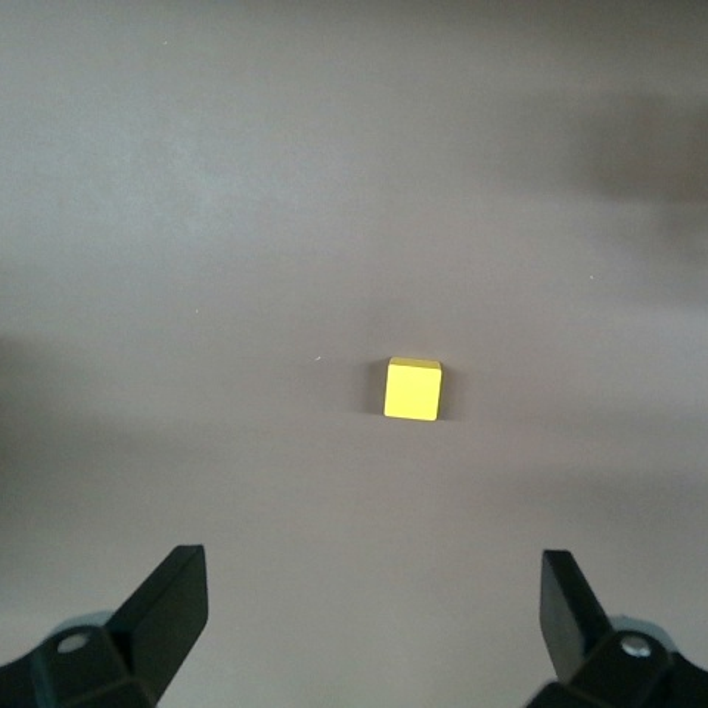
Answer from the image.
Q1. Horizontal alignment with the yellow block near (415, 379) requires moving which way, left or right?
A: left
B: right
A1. B

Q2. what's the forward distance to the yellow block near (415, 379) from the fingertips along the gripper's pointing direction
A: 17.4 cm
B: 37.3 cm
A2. B

